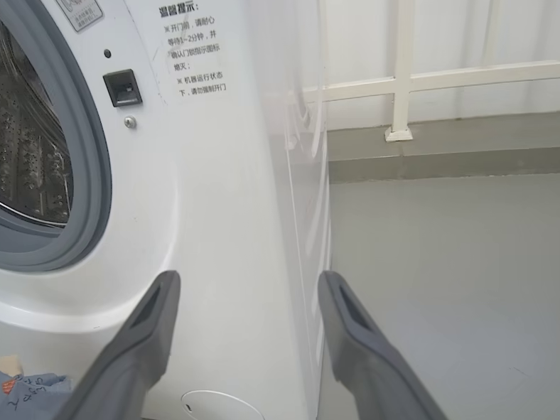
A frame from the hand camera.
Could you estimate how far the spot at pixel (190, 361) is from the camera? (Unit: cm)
33.2 cm.

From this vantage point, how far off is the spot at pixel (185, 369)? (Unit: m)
0.343 m.

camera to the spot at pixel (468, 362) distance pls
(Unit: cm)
49.4 cm.

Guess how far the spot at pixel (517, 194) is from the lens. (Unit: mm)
807 mm.

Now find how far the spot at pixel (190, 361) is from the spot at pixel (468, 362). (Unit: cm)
38.4 cm.

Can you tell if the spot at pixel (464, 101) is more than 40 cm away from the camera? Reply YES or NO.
YES.

